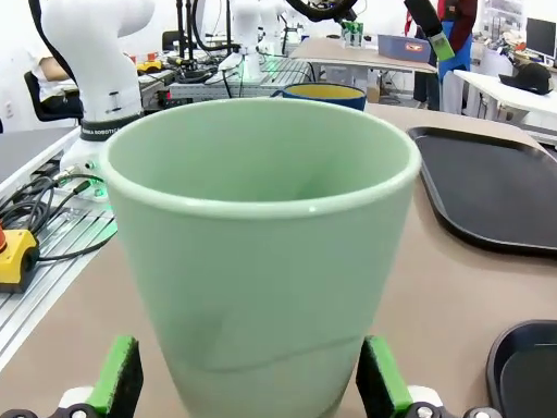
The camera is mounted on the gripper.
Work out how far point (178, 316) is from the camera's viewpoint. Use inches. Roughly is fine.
Approximately 4 inches
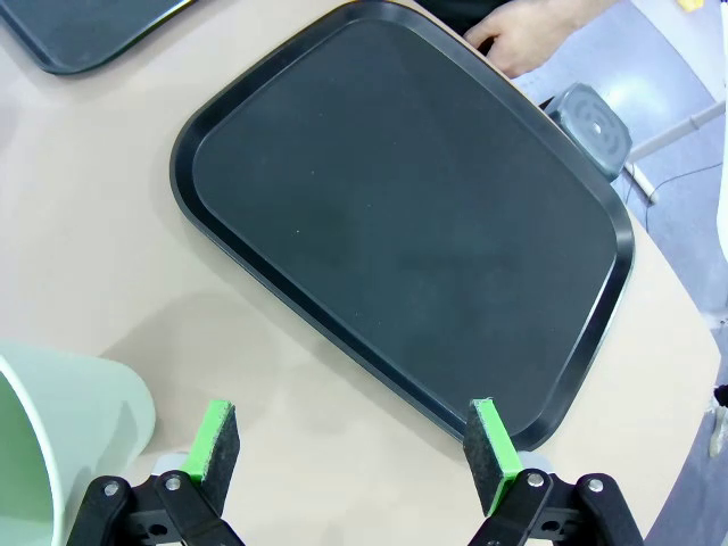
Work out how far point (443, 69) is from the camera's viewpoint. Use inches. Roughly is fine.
Approximately 12 inches
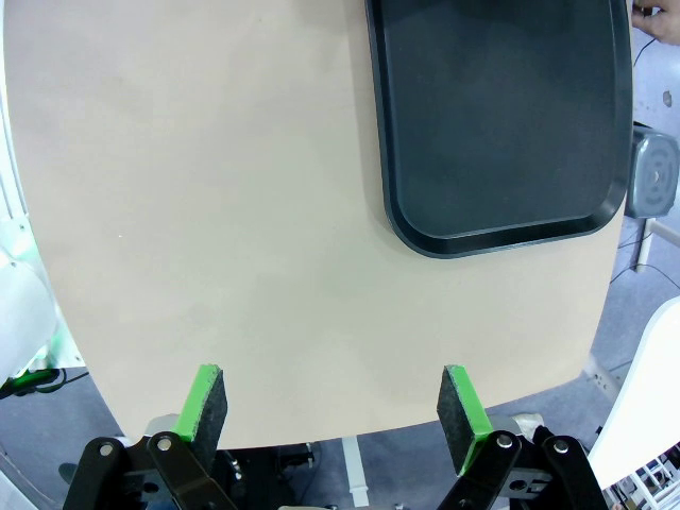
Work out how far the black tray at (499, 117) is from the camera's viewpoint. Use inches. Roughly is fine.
Approximately 11 inches
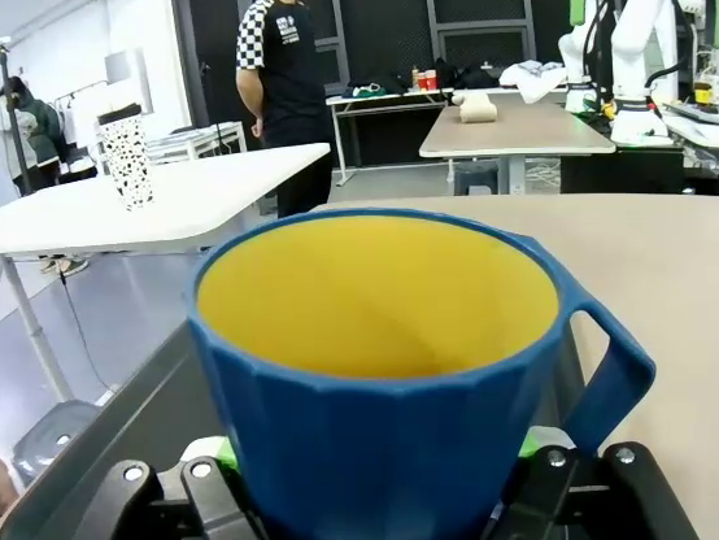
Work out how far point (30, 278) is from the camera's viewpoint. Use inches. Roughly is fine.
Approximately 119 inches
